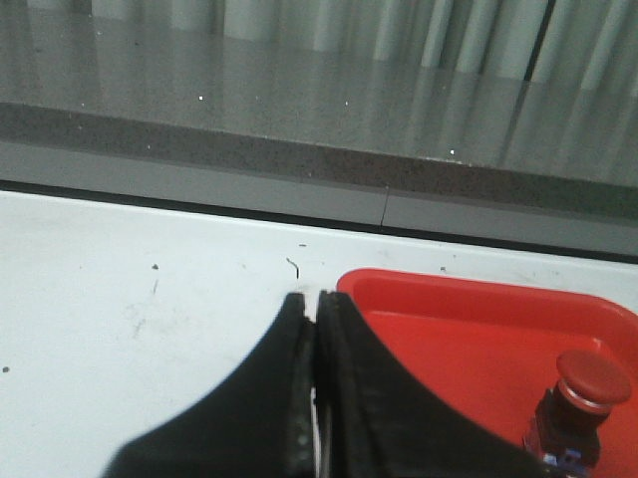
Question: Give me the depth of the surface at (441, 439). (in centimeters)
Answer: 6.3 cm

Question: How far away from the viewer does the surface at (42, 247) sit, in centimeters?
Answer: 43.8 cm

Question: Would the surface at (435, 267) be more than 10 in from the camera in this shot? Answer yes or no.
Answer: Yes

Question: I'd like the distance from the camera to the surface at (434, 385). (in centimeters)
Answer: 34.5 cm

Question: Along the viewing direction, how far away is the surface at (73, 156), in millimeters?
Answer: 510 mm

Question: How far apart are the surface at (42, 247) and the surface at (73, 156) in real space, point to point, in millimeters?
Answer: 115 mm

